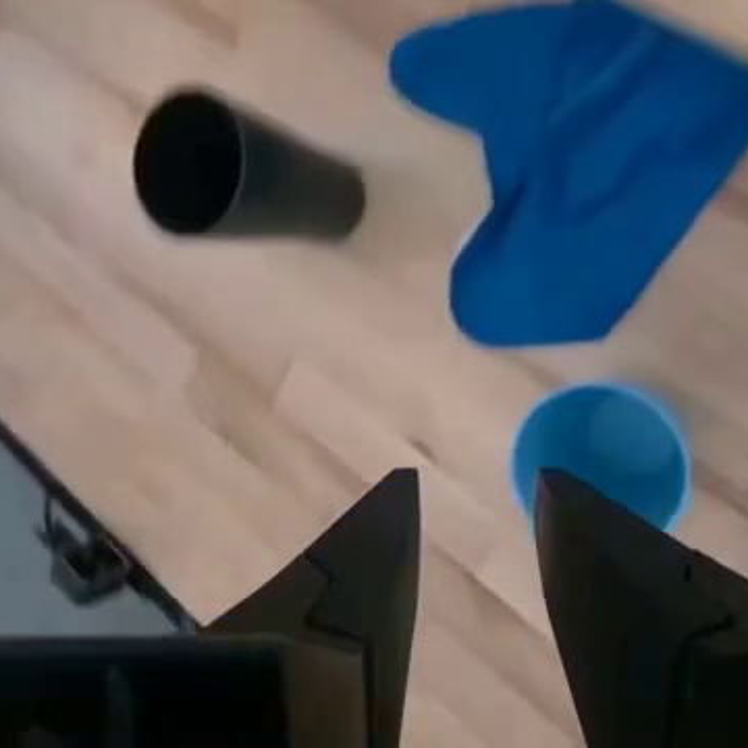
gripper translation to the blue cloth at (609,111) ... Right by 3.4in; up by 2.5in; forward by 11.2in
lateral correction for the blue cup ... Right
